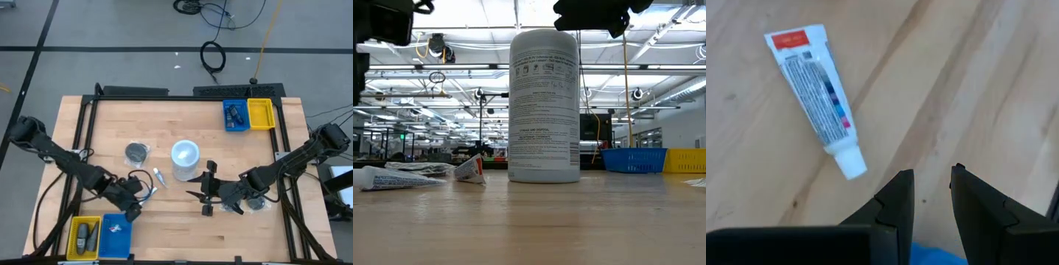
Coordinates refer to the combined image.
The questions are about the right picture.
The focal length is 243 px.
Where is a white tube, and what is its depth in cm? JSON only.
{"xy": [815, 100], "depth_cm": 14.8}
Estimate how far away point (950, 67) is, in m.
0.207
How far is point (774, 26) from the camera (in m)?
0.153
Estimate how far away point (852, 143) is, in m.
0.154
